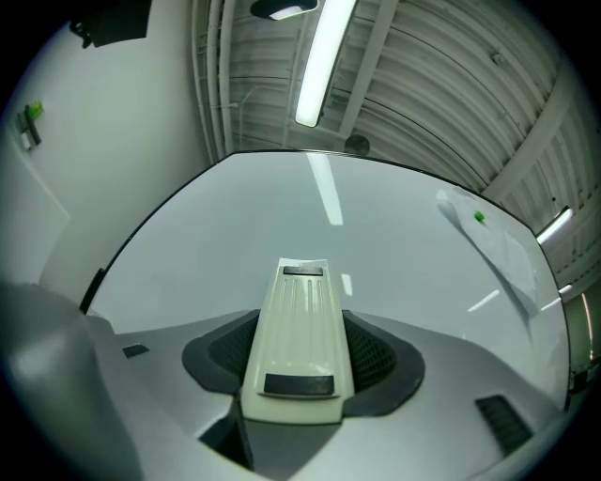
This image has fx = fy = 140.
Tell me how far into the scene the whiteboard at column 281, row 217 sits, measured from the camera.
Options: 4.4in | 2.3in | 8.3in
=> 8.3in
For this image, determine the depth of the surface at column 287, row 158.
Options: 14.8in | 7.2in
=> 14.8in
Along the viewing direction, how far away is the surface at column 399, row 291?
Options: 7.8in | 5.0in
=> 5.0in
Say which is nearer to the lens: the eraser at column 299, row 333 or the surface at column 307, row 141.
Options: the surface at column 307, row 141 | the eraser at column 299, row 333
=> the eraser at column 299, row 333
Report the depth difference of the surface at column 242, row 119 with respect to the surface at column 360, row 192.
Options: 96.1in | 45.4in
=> 45.4in
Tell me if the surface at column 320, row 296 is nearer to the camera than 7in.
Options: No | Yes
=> Yes
